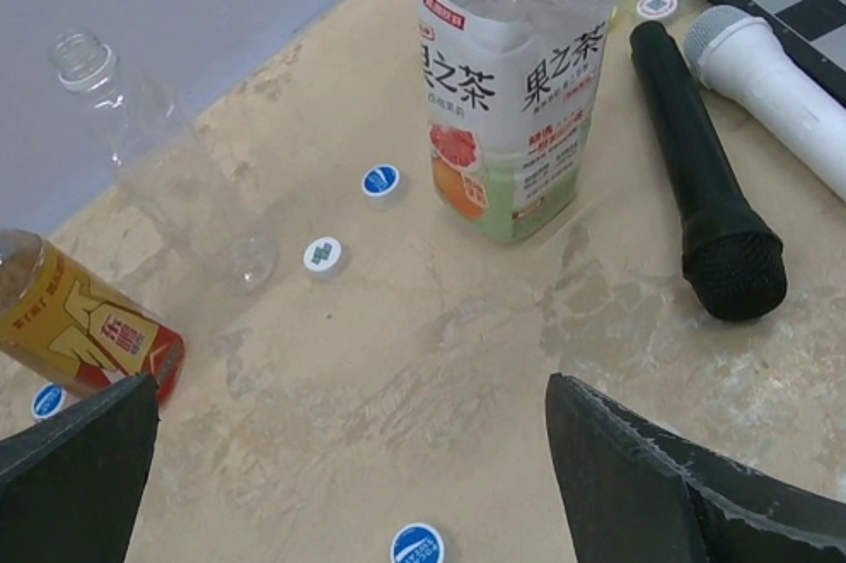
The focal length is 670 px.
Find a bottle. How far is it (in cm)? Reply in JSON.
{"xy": [28, 299], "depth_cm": 35.5}
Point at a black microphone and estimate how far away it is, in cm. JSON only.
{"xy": [734, 265], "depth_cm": 33.2}
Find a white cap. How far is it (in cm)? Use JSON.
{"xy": [324, 256], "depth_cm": 46.7}
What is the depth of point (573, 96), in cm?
33.3
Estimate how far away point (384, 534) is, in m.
0.362
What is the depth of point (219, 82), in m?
0.646
